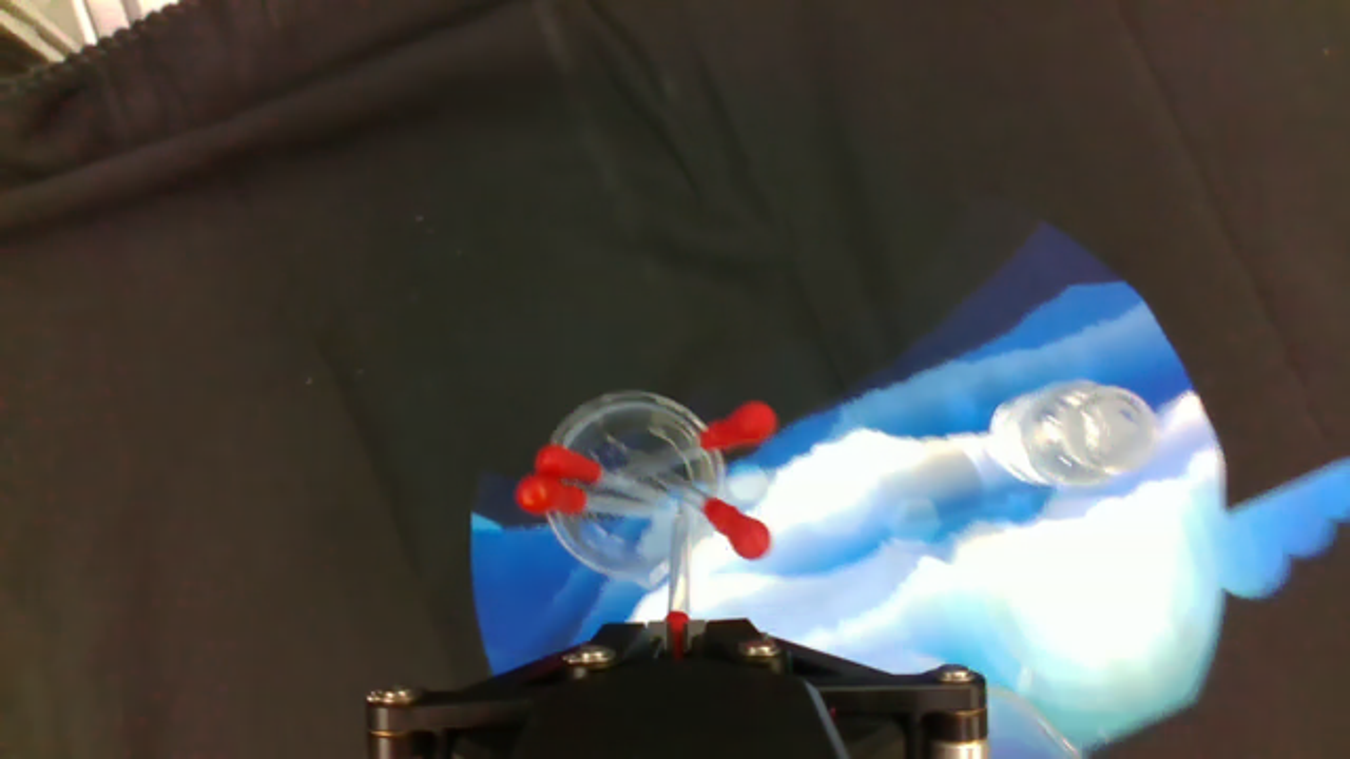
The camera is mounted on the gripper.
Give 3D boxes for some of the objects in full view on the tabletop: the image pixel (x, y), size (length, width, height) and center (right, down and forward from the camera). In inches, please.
1. clear glass cup: [1081, 433]; [1.8, 1.7, 2.7]; [7.1, 1.0, 17.1] in

